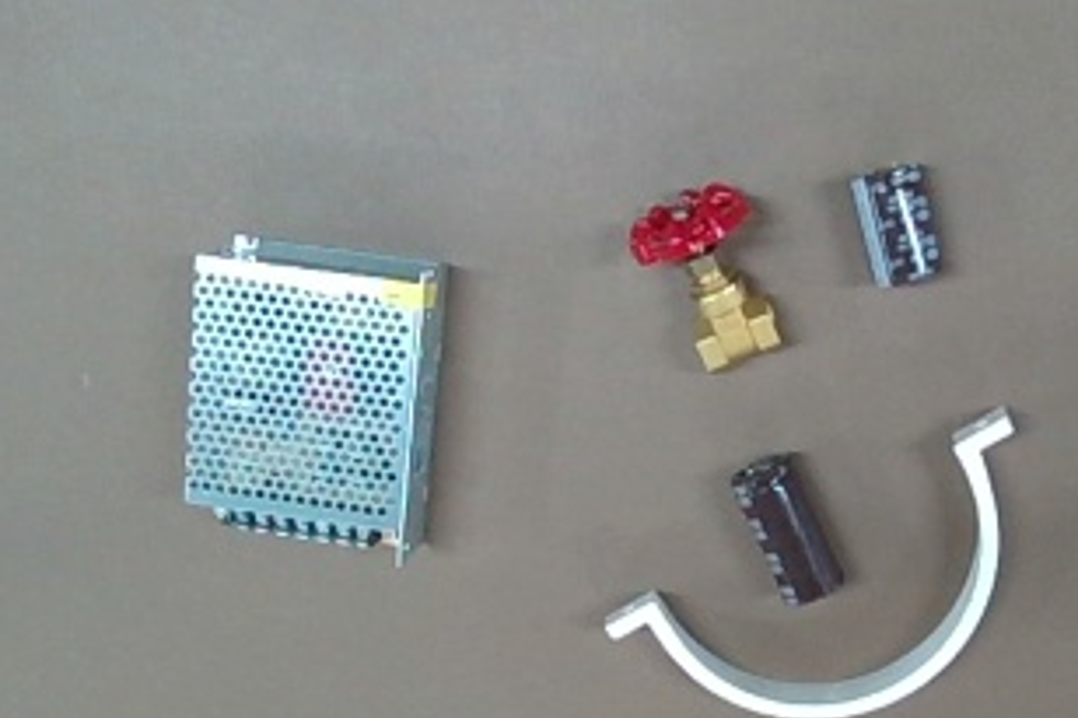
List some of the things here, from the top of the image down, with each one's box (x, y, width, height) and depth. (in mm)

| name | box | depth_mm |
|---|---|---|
| black cylindrical capacitor | [850, 165, 92, 122] | 555 |
| brass valve | [630, 182, 154, 189] | 572 |
| metal power supply | [186, 238, 262, 326] | 580 |
| black cylindrical capacitor | [732, 452, 112, 154] | 588 |

